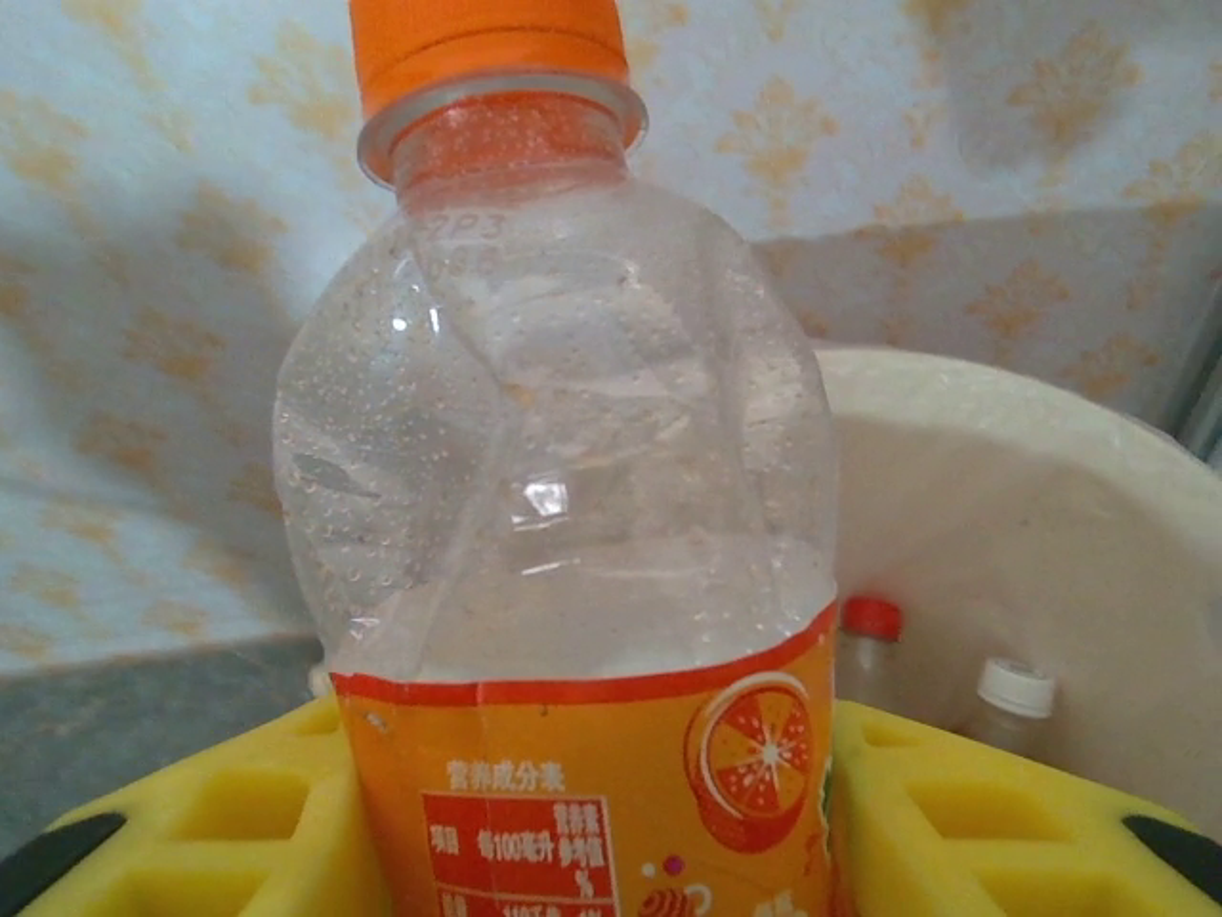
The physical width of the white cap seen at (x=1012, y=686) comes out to two centimetres.
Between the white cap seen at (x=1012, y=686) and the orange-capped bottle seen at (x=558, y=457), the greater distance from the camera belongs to the white cap.
